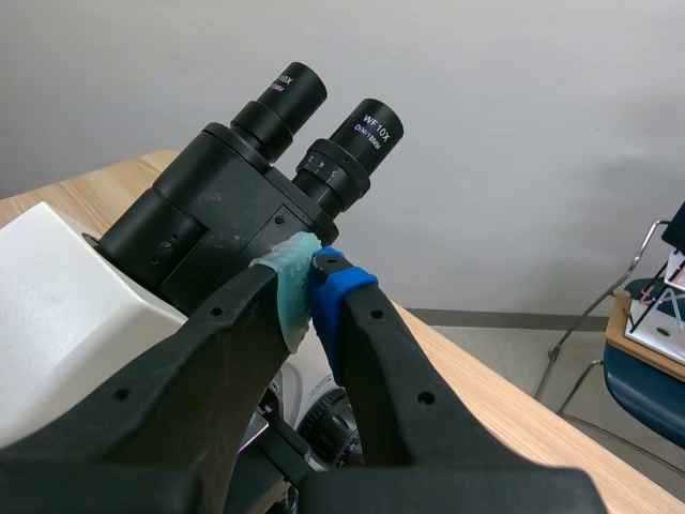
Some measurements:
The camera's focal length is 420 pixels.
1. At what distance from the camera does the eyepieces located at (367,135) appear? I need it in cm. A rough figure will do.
20
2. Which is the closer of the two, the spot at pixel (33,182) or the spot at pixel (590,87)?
spot at pixel (590,87)
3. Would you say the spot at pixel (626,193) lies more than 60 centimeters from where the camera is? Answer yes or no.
yes
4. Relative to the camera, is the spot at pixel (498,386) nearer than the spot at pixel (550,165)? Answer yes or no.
yes
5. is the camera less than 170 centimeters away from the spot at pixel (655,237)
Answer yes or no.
yes
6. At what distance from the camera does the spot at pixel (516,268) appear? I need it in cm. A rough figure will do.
135
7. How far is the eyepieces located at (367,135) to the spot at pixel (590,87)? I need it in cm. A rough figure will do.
100
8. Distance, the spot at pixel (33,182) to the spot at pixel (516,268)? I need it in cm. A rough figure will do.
152
